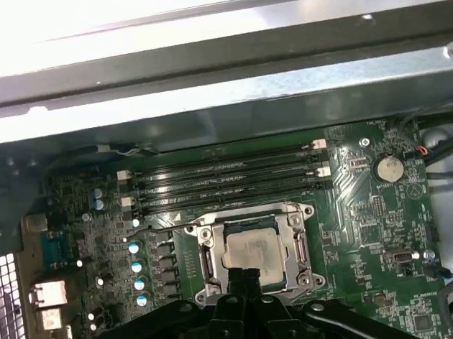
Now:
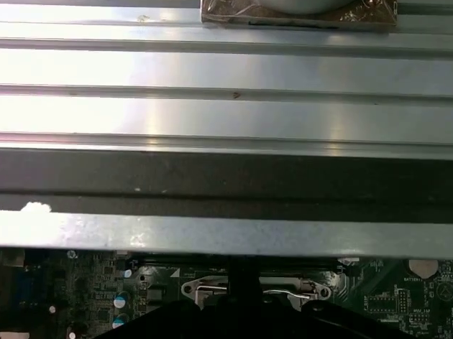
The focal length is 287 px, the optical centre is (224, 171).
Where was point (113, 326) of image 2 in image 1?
[133, 269]
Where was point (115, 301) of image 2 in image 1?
[130, 247]
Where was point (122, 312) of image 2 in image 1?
[138, 257]
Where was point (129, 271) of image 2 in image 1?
[137, 221]
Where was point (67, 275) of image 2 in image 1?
[86, 236]
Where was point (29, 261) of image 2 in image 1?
[52, 225]
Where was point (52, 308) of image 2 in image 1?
[79, 262]
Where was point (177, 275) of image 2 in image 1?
[179, 218]
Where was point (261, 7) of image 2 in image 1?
out of view
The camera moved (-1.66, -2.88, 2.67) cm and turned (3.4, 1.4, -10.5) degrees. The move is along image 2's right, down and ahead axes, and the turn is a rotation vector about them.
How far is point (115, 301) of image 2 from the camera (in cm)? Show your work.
Match in image 1: (130, 247)
Lens distortion: small
With the camera's turn undone = (130, 247) rotated by (-3.4, -1.4, 10.5) degrees = (106, 247)
Parallax in y = 247 - 301 = -54 px
Pixels from centre = 247 - 171 = 76 px
Depth = (focal length * move down - pixels from centre * move ahead) / parallax = (287 * (-2.88) - 76 * 2.67) / (-54) = (-826.56 - 202.92) / (-54) = -1029.48 / (-54) = 19.1 cm
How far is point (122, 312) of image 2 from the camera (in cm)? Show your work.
Match in image 1: (138, 257)
Lens distortion: small
With the camera's turn undone = (138, 257) rotated by (-3.4, -1.4, 10.5) degrees = (112, 258)
Parallax in y = 258 - 312 = -54 px
Pixels from centre = 258 - 171 = 87 px
Depth = (focal length * move down - pixels from centre * move ahead) / parallax = (287 * (-2.88) - 87 * 2.67) / (-54) = (-826.56 - 232.29) / (-54) = -1058.85 / (-54) = 19.6 cm
